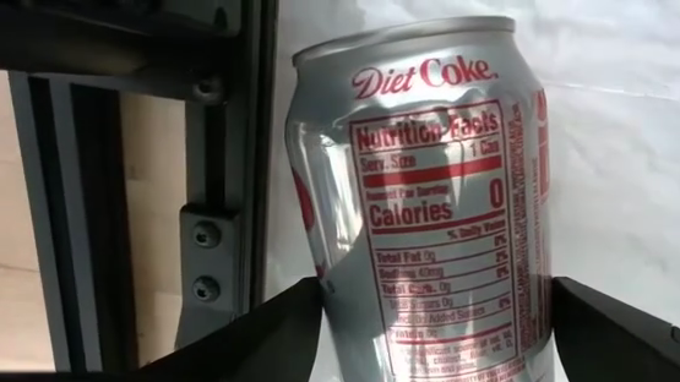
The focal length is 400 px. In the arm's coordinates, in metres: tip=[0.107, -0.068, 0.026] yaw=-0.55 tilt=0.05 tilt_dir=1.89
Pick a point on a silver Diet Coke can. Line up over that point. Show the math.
Silver Diet Coke can: at (425, 233)
Where the gripper would land: (428, 293)
Error right in the picture ≈ -0.003 m
Error up in the picture ≈ 0.025 m
Picture right, in the arm's axes = (cos(yaw), sin(yaw)) = (cos(-0.55), sin(-0.55)) = (0.853, -0.523)
Picture up, in the arm's axes = (-sin(yaw), cos(yaw)) = (0.523, 0.853)
Move = error right × picture right + error up × picture up = -0.003 × (0.853, -0.523) + 0.025 × (0.523, 0.853) = (0.011, 0.023) m
New position = tip + move = (0.107, -0.068) + (0.011, 0.023) = (0.118, -0.045) m
Length of the move = √(0.011² + 0.023²) = 0.025 m
Lined up already (within 0.02 m)? 0.025 ≥ 0.02, so no
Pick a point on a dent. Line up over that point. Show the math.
Dent: at (317, 213)
Where the gripper would land: (428, 293)
Error right in the picture ≈ -0.025 m
Error up in the picture ≈ 0.028 m
Picture right, in the arm's axes = (cos(yaw), sin(yaw)) = (cos(-0.55), sin(-0.55)) = (0.853, -0.523)
Picture up, in the arm's axes = (-sin(yaw), cos(yaw)) = (0.523, 0.853)
Move = error right × picture right + error up × picture up = -0.025 × (0.853, -0.523) + 0.028 × (0.523, 0.853) = (-0.007, 0.037) m
New position = tip + move = (0.107, -0.068) + (-0.007, 0.037) = (0.100, -0.031) m
Length of the move = √((-0.007)² + 0.037²) = 0.038 m
Lined up already (within 0.02 m)? 0.038 ≥ 0.02, so no
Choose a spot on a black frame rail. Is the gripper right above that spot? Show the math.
Black frame rail: at (223, 184)
Where the gripper would land: (428, 293)
Error right in the picture ≈ -0.065 m
Error up in the picture ≈ 0.025 m
Picture right, in the arm's axes = (cos(yaw), sin(yaw)) = (cos(-0.55), sin(-0.55)) = (0.853, -0.523)
Picture up, in the arm's axes = (-sin(yaw), cos(yaw)) = (0.523, 0.853)
Move = error right × picture right + error up × picture up = -0.065 × (0.853, -0.523) + 0.025 × (0.523, 0.853) = (-0.042, 0.055) m
New position = tip + move = (0.107, -0.068) + (-0.042, 0.055) = (0.065, -0.013) m
Length of the move = √((-0.042)² + 0.055²) = 0.069 m
Lined up (within 0.02 m)? 0.069 ≥ 0.02, so no
